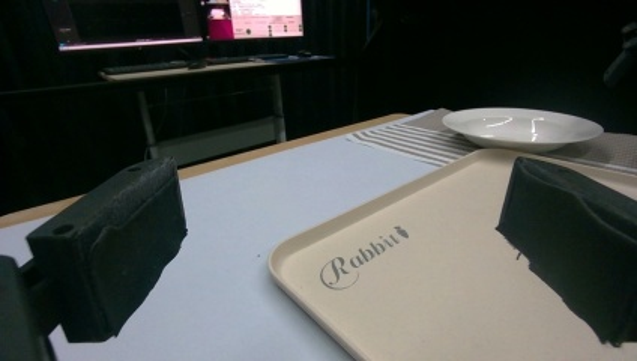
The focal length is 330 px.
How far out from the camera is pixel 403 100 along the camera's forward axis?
1.26 meters

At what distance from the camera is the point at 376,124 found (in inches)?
28.37

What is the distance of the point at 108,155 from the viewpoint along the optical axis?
1.57m

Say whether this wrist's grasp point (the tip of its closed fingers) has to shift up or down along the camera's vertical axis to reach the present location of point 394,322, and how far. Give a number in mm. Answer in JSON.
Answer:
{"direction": "down", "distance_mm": 87}

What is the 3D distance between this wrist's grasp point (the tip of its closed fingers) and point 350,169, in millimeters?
351

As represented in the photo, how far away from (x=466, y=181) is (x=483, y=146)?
5.71 inches

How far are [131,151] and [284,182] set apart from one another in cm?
149.8

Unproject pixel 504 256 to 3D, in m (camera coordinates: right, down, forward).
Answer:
(0.148, 0.060, 0.259)

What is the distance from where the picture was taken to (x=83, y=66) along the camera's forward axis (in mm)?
1466

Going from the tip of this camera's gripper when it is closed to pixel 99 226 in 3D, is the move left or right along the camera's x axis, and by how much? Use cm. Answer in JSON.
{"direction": "left", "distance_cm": 5.3}

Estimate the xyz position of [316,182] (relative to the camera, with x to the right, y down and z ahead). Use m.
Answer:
(-0.003, 0.003, 0.421)

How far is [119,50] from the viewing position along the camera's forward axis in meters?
1.42

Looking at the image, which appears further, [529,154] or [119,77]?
[119,77]

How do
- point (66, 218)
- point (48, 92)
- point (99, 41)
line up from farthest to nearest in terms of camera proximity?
point (99, 41), point (48, 92), point (66, 218)

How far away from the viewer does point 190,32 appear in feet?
5.05

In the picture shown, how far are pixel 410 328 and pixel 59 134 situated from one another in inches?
69.39

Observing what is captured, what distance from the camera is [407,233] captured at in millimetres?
296

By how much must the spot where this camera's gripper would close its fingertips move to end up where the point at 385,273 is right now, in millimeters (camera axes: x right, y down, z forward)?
(41, 68, 138)

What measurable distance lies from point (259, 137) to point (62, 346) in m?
1.73

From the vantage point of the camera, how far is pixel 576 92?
678mm

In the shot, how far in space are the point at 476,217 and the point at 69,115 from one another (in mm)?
1732

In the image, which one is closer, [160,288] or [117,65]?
[160,288]

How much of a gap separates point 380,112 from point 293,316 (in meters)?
1.32

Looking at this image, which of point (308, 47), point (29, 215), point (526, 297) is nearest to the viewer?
point (526, 297)

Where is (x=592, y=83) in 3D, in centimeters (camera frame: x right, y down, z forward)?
(55.1, -19.6, 65.1)

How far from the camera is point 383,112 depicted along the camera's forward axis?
1.42 metres

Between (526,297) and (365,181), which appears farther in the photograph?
(365,181)
